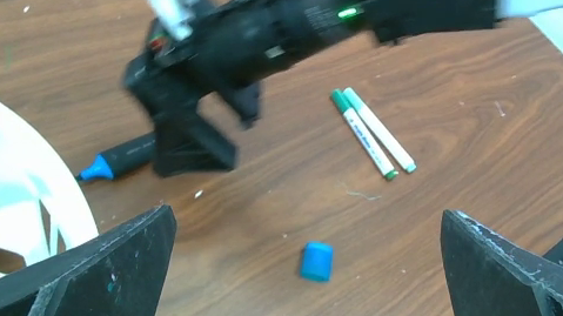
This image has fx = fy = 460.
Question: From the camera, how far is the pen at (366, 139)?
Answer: 0.514 meters

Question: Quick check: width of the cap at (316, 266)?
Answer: 0.026 meters

